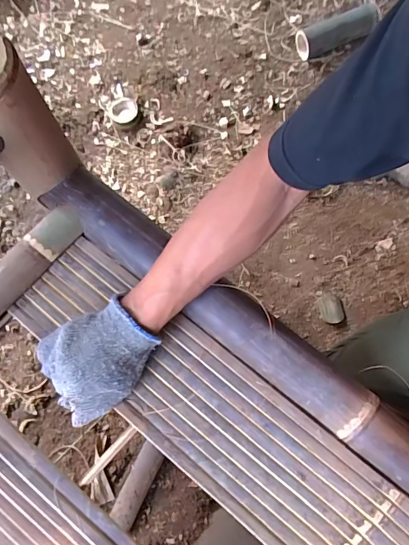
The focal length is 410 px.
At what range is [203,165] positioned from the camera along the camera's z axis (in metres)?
0.900

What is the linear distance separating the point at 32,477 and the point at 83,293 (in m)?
0.216

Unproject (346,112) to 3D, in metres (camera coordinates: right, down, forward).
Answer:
(0.108, -0.120, 0.319)

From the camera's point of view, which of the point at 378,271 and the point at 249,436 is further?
the point at 378,271

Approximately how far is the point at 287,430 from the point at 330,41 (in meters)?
0.862

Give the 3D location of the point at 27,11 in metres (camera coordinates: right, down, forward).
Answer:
(-0.404, -0.592, 1.036)

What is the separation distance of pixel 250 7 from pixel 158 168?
0.460 meters

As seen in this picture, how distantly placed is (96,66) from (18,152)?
624mm

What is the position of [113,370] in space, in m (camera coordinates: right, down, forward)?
(-0.095, 0.104, 0.425)

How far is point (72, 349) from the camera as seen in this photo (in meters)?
0.434

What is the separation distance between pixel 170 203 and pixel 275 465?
0.587 m

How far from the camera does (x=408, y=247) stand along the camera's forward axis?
811mm

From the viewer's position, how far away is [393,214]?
83.6 cm

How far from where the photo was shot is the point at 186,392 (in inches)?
17.91

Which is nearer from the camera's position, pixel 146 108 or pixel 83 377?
pixel 83 377

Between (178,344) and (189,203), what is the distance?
45.5cm

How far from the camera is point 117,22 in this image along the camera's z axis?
101.3cm

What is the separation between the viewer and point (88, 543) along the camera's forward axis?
407mm

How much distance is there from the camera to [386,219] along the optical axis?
83.4 centimetres

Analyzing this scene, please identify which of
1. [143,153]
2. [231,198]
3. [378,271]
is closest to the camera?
[231,198]

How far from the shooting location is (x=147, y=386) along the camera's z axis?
0.463 m

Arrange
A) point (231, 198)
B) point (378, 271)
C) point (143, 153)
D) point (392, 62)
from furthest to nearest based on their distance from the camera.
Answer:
1. point (143, 153)
2. point (378, 271)
3. point (231, 198)
4. point (392, 62)

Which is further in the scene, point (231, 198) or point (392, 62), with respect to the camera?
point (231, 198)
